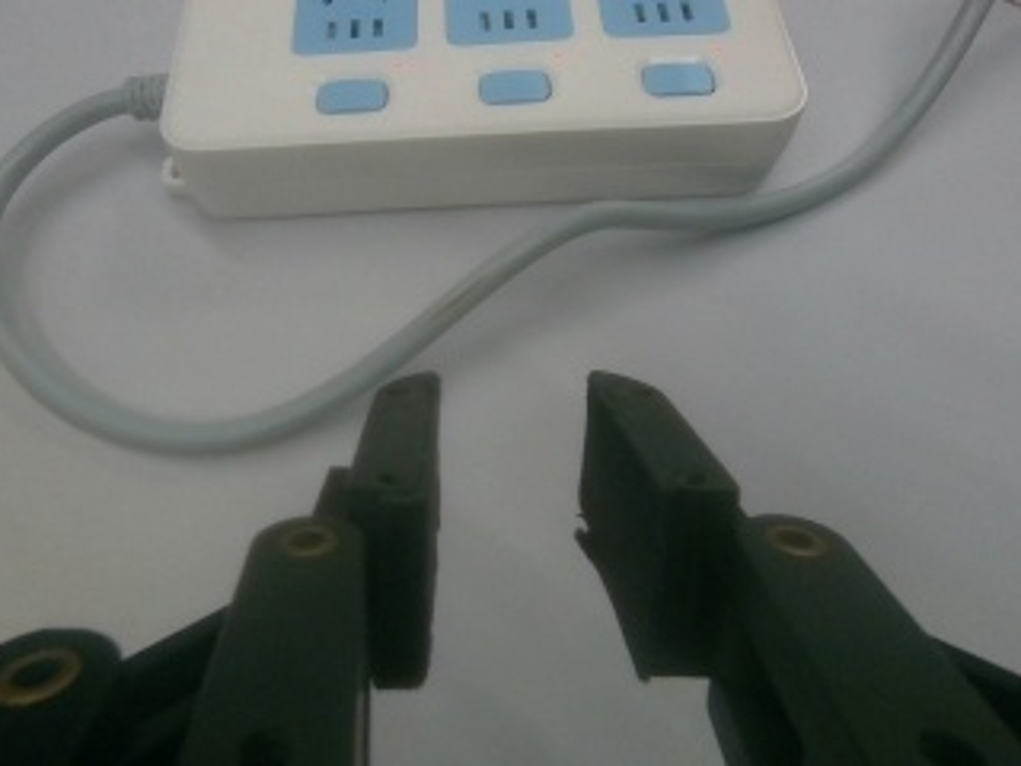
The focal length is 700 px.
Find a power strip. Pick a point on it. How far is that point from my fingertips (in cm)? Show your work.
Where the fingertips would meet: at (506, 423), depth ≈ 11.2 cm
Power strip: at (355, 103), depth ≈ 17.9 cm
Ahead = object depth - fingertip depth = 17.9 - 11.2 = 6.7 cm
Right of the fingertips ≈ -3.4 cm
Down from the fingertips ≈ -7.8 cm
Distance = √(ahead² + right² + down²) = √(6.7² + (-3.4)² + (-7.8)²) = 10.8 cm
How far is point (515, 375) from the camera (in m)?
0.177
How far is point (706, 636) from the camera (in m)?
0.076
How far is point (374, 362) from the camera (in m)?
0.168
